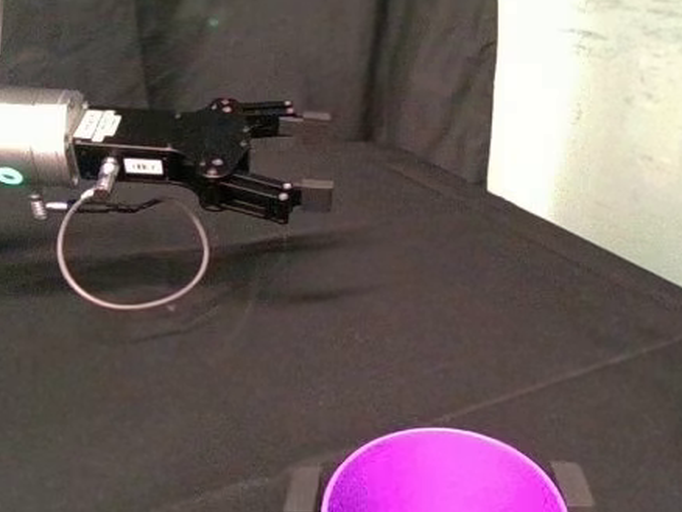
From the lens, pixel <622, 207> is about 850 mm away.
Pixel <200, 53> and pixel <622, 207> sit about 605 mm from each other.
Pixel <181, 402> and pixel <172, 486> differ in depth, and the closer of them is pixel <172, 486>.
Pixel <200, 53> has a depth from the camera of 785 mm.
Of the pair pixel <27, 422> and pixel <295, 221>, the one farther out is pixel <295, 221>.
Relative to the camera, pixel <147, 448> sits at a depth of 294 mm.
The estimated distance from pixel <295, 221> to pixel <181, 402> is 281 mm.
